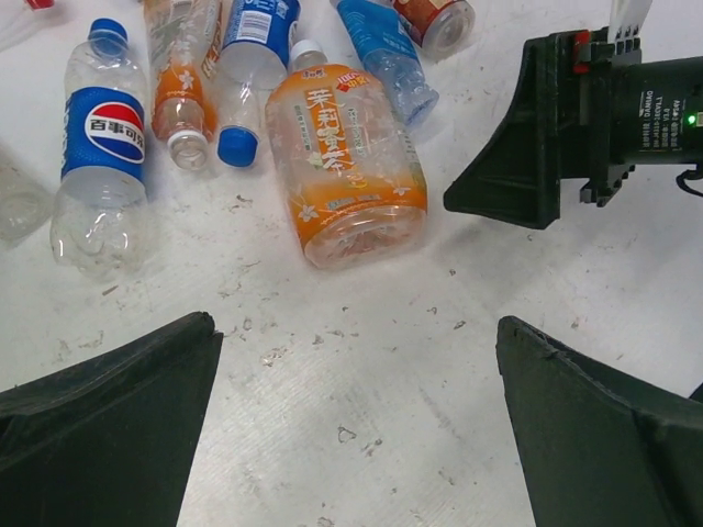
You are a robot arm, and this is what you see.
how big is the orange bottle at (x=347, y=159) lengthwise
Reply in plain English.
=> Somewhere around 161 millimetres.
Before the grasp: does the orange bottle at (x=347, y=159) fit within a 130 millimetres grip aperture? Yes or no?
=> Yes
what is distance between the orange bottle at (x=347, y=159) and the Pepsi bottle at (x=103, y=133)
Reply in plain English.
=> Looks like 185 millimetres.
